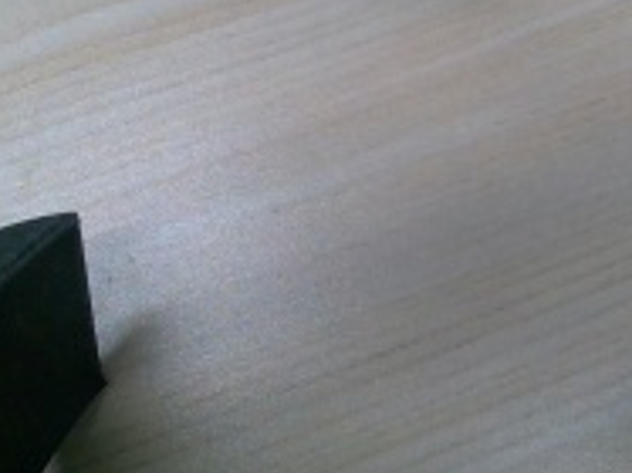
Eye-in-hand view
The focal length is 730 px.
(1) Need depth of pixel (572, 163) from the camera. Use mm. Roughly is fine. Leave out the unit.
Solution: 108
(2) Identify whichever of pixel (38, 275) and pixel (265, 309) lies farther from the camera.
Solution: pixel (265, 309)
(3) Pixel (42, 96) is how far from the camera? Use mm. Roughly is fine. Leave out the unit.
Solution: 121
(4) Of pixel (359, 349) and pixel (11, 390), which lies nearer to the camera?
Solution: pixel (11, 390)
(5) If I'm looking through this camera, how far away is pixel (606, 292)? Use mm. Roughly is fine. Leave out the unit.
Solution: 100
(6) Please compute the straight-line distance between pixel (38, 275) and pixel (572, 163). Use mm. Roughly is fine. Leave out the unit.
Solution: 76
